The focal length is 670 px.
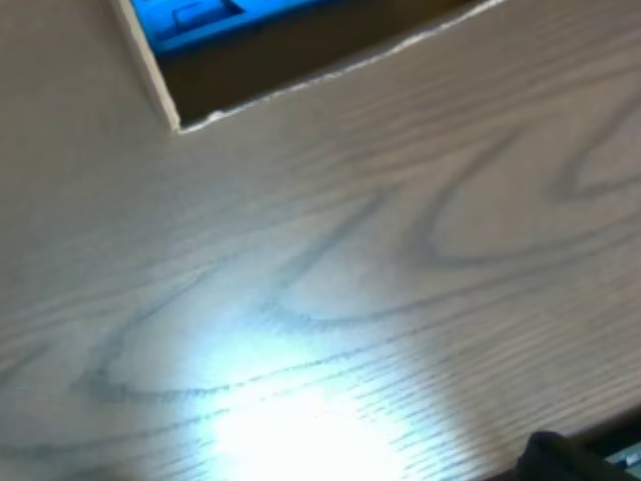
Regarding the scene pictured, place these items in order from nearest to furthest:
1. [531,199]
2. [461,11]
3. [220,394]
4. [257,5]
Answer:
[461,11] < [257,5] < [220,394] < [531,199]

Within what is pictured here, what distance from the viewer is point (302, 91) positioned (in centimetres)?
38.2

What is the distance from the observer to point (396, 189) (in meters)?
0.406

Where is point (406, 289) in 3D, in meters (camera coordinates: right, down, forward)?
(0.049, 0.029, 0.417)

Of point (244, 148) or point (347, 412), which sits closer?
point (244, 148)

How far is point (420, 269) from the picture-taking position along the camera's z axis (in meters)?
0.418

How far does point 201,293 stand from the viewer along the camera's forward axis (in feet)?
1.259

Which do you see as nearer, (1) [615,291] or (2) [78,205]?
(2) [78,205]

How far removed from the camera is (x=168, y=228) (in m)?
0.373

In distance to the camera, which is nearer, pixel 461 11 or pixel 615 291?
pixel 461 11

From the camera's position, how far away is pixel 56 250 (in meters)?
0.357

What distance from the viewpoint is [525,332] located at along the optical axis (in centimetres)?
44.2

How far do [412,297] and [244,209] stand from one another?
0.117 meters

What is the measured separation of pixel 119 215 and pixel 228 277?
2.85 inches

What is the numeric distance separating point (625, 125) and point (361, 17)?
0.178m

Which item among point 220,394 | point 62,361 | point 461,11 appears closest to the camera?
point 461,11

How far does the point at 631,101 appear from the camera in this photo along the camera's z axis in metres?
0.437

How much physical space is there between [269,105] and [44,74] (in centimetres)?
12.6

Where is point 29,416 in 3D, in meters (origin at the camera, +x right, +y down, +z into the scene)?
(-0.169, 0.103, 0.367)

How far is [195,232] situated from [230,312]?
52 mm

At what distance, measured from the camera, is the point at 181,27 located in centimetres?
34.2

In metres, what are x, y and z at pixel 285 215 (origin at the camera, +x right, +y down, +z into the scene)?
(-0.022, -0.014, 0.390)

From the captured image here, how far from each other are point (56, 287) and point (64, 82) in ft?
0.378
